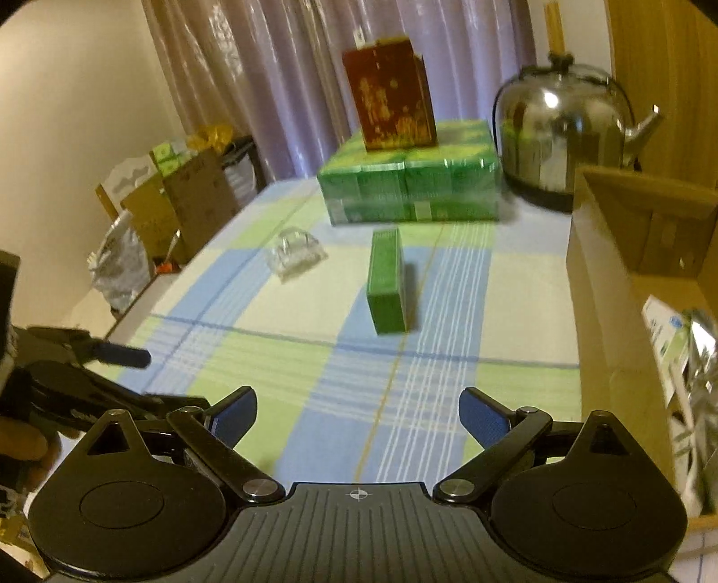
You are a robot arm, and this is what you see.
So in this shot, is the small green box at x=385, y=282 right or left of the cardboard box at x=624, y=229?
left

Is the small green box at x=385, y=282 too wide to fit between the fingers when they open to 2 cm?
yes

